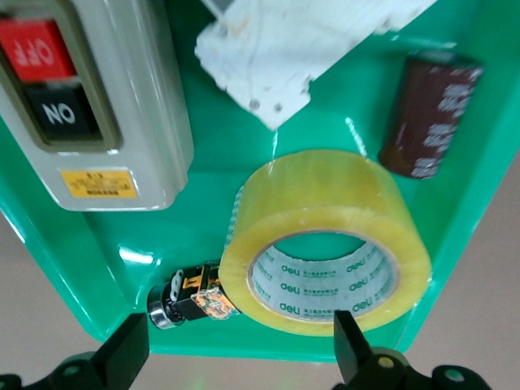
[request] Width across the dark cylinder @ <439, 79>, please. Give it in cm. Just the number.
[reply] 2.7
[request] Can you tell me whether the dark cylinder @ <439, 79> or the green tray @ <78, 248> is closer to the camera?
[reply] dark cylinder
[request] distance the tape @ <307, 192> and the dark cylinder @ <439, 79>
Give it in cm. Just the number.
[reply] 7.0
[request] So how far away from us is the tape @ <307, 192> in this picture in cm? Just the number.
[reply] 14.6
